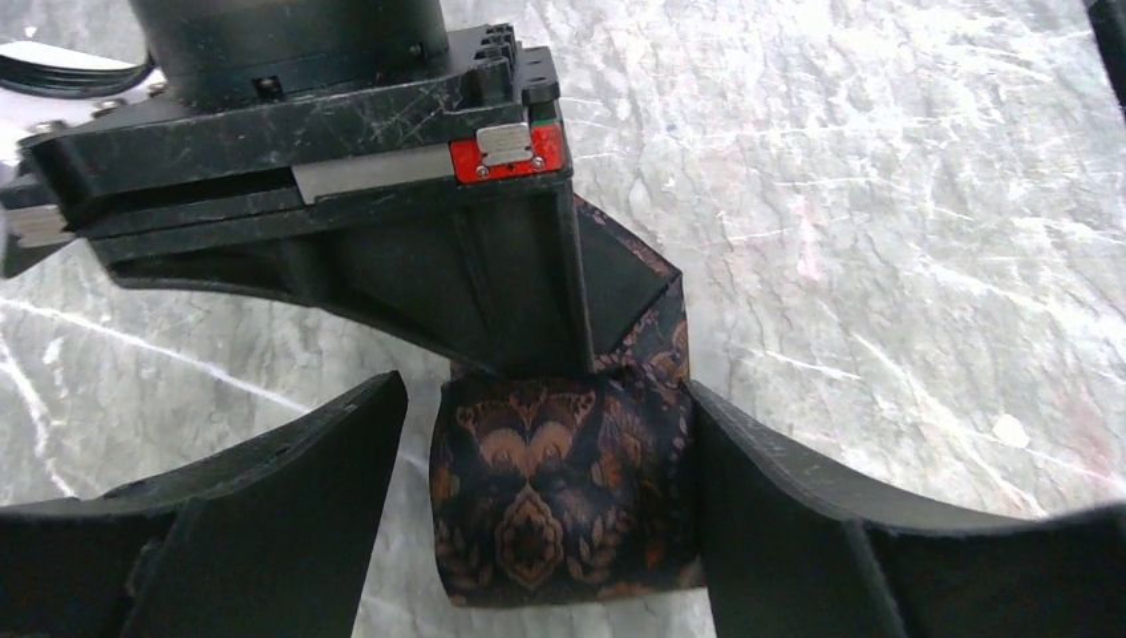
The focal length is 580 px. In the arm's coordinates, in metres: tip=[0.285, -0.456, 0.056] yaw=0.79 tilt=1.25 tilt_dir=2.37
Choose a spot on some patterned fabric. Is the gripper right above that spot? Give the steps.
Patterned fabric: at (561, 452)
Spot straight below the gripper: (545, 418)
Gap right in the image ≈ 0.007 m
Gap up in the image ≈ -0.018 m
Image right, in the arm's axes = (cos(yaw), sin(yaw)) = (cos(0.79), sin(0.79)) = (0.704, 0.710)
Image up, in the arm's axes = (-sin(yaw), cos(yaw)) = (-0.710, 0.704)
Move = gap right * image right + gap up * image up = 0.007 * (0.704, 0.710) + (-0.018) * (-0.710, 0.704) = (0.018, -0.008) m
New position = tip + move = (0.285, -0.456) + (0.018, -0.008) = (0.303, -0.464) m
Distance to move = sqrt(0.018^2 + (-0.008)^2) = 0.01970 m
Lined up (within 0.02 m)? 0.01970 < 0.02, so yes
